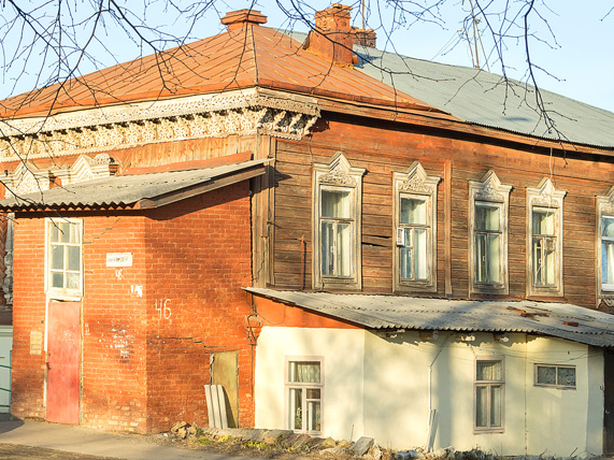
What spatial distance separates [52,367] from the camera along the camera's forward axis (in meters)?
18.1

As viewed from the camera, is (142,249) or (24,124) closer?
(142,249)

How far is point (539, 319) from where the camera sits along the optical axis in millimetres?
18990

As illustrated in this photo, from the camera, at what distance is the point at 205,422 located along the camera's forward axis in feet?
56.1

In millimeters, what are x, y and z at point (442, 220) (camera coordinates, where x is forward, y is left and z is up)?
(21007, -2680, 181)

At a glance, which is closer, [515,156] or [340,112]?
[340,112]

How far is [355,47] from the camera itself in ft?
85.3

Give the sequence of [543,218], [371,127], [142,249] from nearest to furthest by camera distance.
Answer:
1. [142,249]
2. [371,127]
3. [543,218]

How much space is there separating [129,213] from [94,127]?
4.27 metres

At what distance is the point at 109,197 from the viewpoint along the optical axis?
16.3 metres

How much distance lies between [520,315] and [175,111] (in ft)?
23.5

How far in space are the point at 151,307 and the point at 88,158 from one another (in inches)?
202

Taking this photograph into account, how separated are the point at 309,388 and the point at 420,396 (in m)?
1.87

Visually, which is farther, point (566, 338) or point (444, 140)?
point (444, 140)

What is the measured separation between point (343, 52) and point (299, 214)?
5021mm

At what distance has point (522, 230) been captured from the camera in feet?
74.4

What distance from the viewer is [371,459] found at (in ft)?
50.8

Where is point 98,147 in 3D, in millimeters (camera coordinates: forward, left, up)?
(20446, 3991, 1576)

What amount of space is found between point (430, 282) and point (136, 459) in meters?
8.19

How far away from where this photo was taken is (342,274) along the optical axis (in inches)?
758

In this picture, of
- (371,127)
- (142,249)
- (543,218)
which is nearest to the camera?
(142,249)

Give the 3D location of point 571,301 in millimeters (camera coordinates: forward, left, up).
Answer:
(23686, -5908, -1597)

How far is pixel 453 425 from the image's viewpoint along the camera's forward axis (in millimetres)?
17058
